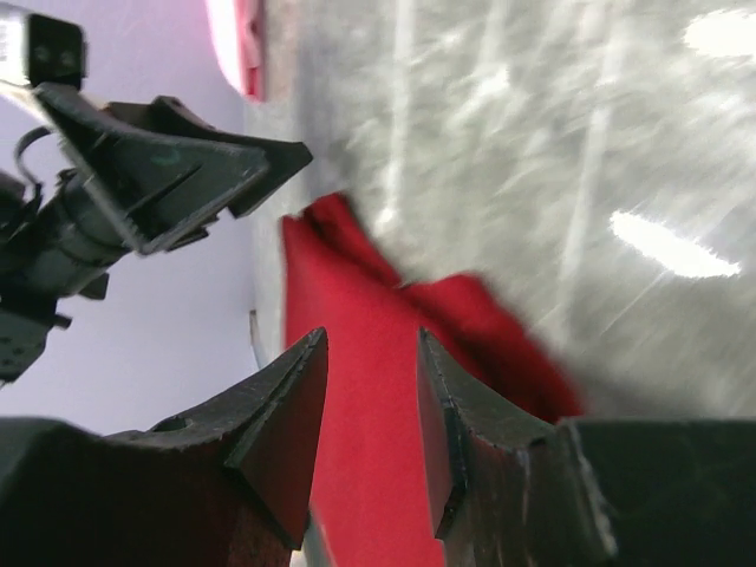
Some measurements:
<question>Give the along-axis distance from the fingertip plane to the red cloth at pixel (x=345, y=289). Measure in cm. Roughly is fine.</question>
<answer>Moving straight along its axis, the tool tip reaches the level of the red cloth at pixel (x=345, y=289) after 7cm.</answer>
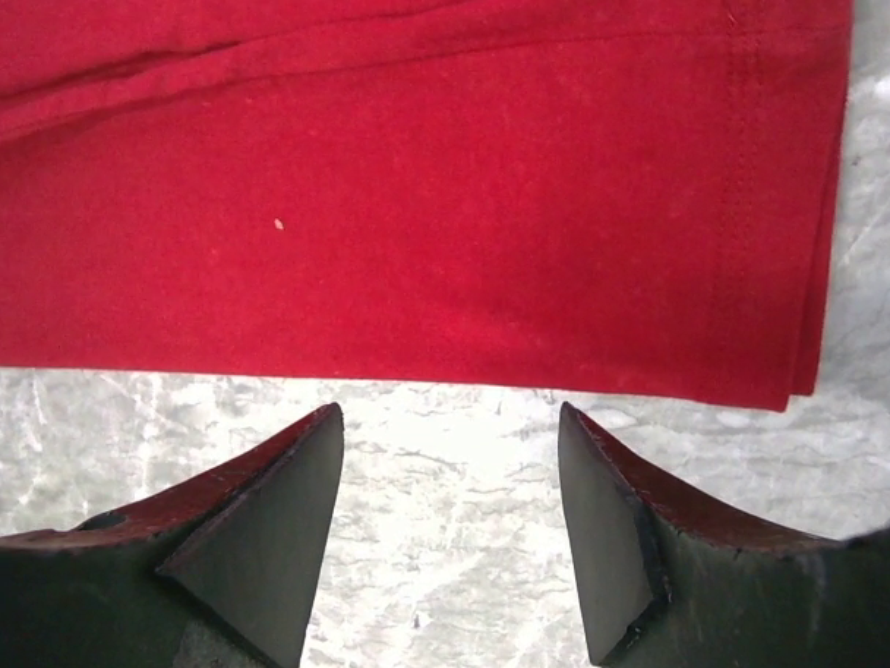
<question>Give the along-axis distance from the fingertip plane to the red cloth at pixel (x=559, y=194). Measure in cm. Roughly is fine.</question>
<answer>Moving straight along its axis, the tool tip reaches the level of the red cloth at pixel (x=559, y=194) after 7cm.</answer>
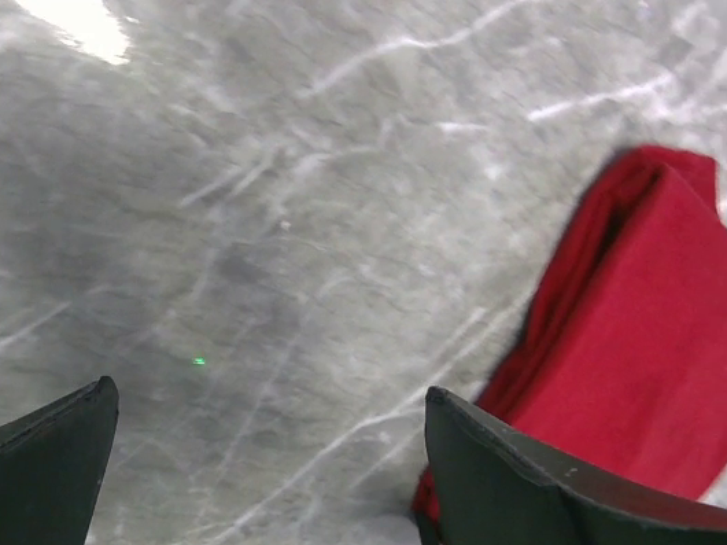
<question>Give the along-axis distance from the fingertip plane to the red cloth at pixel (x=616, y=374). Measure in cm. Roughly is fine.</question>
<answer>Moving straight along its axis, the tool tip reaches the level of the red cloth at pixel (x=616, y=374) after 7cm.</answer>
